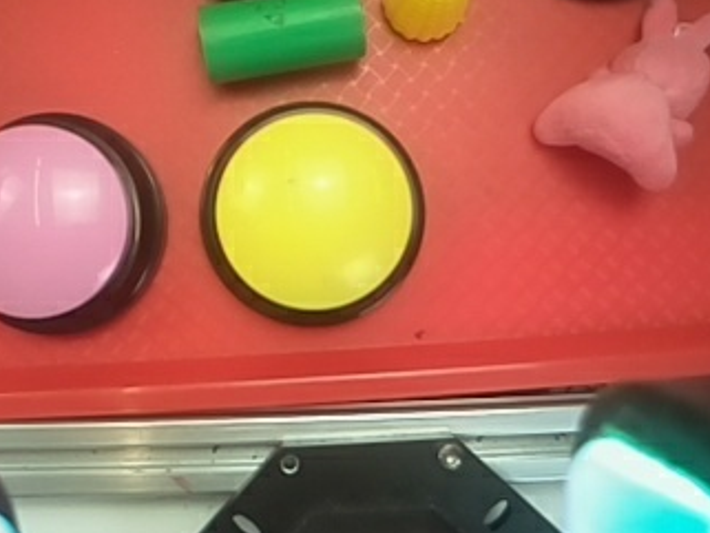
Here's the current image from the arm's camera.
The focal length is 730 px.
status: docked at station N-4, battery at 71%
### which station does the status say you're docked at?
station N-4

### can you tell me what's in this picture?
a red tray holds a yellow and a pink round button with black rims, a green cylinder, a small yellow ridged object and a pink soft toy, with parts of a gripper at the bottom edge.

### Depth reading at the small soft pink lumpy toy at (640,105)?
10.5 inches.

### What's the distance to the point at (122,259) from the camera position?
10.2 inches.

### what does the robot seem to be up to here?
it seems to be hovering over a tray of toys and buttons, maybe about to press or pick something, but the exact task isn't clear.

### How far does the camera sit from the point at (144,67)?
11.4 inches.

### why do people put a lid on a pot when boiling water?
it keeps the heat in so the water boils faster.

